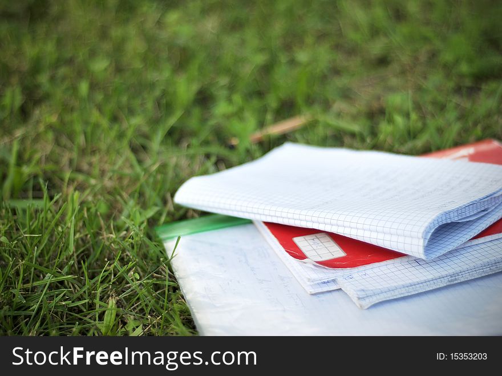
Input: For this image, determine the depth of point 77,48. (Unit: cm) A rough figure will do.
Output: 86 centimeters.
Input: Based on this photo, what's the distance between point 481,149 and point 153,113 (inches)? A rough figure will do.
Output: 13 inches.
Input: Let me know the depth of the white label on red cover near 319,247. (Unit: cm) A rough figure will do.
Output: 52 centimeters.
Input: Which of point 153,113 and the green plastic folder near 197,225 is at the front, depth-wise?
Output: The green plastic folder near 197,225.
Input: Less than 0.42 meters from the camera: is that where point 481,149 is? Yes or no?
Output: No.
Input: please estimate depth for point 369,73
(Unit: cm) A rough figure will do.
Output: 83 centimeters.
